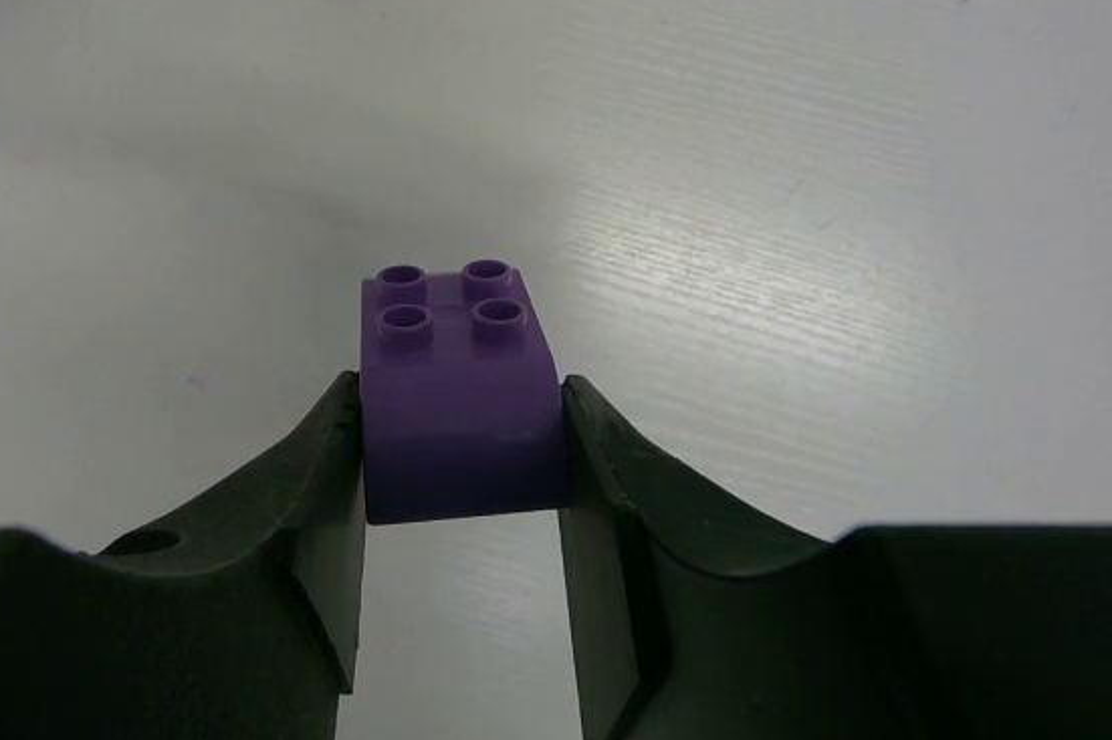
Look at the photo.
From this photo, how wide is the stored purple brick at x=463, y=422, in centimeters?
3.2 cm
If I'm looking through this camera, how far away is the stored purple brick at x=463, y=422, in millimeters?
124 mm
